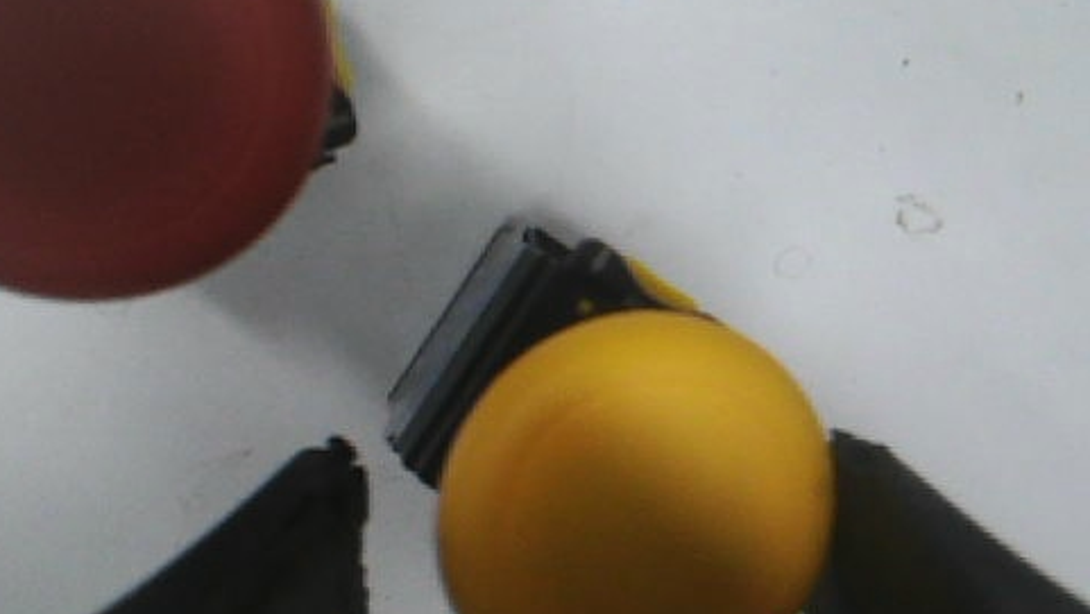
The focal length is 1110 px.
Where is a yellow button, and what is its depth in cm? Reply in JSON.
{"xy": [637, 506], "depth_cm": 10.3}
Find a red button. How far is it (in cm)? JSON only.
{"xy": [94, 32], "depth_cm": 8.7}
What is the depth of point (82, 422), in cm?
16.2
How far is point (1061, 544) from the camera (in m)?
0.203
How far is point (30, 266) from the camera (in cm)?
8.8
